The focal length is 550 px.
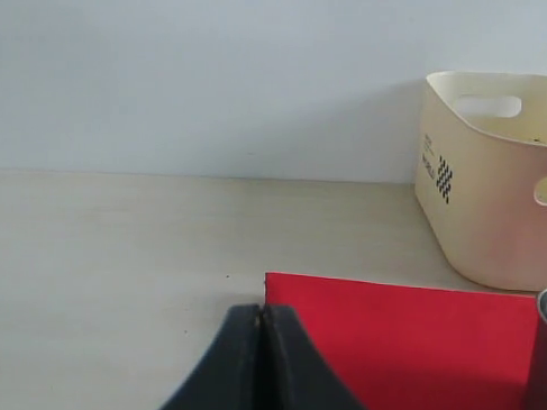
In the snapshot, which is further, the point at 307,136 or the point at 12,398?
the point at 307,136

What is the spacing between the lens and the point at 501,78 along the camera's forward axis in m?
0.64

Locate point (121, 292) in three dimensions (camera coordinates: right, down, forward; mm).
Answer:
(-130, 75, 474)

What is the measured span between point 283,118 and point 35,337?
1.225 feet

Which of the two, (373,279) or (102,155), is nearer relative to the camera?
(373,279)

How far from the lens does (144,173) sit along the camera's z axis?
0.70 m

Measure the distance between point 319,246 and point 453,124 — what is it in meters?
0.17

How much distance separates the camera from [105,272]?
50.0 centimetres

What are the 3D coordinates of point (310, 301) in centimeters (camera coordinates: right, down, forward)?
(3.0, 8.0, 45.7)

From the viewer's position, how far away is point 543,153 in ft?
1.40

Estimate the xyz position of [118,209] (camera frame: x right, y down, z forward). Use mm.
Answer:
(-173, 5, 613)

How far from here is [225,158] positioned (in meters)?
0.69

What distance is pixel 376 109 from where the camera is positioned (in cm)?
66.1

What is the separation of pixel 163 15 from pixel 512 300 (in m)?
0.46

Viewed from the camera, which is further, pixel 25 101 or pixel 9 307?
pixel 25 101

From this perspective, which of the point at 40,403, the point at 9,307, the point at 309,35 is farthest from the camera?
the point at 309,35

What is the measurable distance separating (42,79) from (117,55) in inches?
3.85

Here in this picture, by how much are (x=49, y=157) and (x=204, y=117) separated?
0.681 ft

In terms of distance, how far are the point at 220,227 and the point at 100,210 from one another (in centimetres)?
13.8

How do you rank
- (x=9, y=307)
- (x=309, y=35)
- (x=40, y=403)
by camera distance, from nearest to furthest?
(x=40, y=403), (x=9, y=307), (x=309, y=35)

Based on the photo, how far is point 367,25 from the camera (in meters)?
0.62

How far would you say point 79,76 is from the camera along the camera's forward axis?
652 millimetres

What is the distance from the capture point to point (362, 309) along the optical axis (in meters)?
0.45
